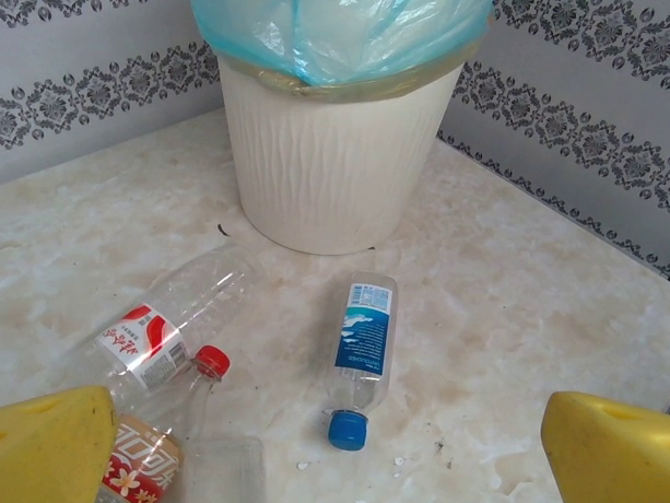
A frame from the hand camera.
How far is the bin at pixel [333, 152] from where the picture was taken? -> 15 inches.
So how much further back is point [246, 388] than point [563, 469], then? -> 12 inches.
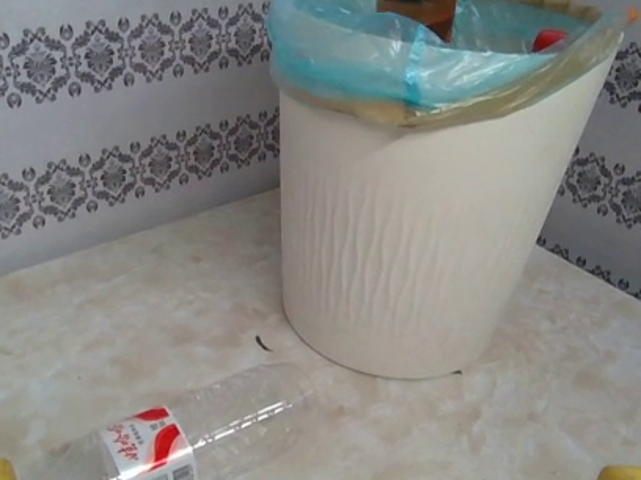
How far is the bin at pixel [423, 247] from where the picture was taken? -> 18 inches.
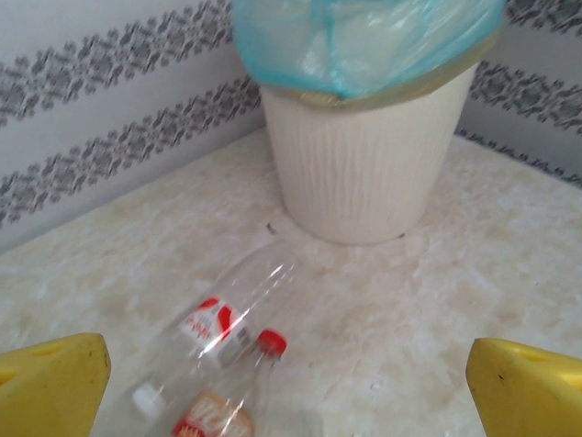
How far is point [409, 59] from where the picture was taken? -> 12 inches.
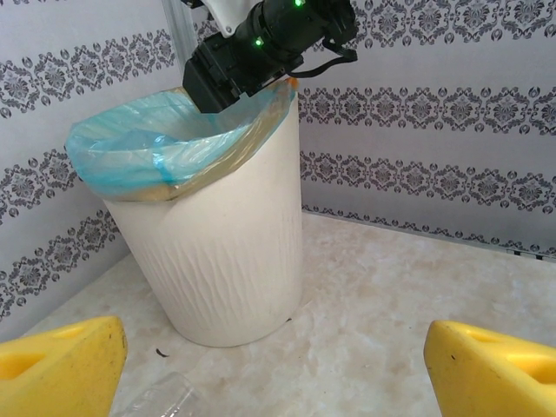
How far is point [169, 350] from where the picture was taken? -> 19 inches.
